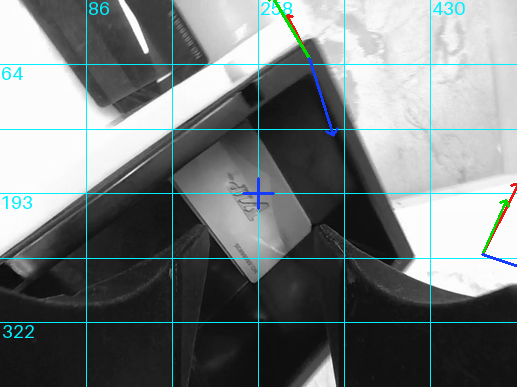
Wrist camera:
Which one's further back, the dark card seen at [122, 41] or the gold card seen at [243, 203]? The gold card.
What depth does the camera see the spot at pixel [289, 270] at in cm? 20 cm.
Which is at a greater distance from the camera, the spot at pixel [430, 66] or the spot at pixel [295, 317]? The spot at pixel [430, 66].
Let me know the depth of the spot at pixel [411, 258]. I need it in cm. 16 cm.
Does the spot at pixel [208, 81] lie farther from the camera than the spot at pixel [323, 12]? No.
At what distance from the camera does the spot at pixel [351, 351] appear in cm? 9 cm.
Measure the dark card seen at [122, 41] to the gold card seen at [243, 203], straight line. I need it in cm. 10 cm.
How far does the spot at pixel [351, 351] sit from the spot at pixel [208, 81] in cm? 9 cm.
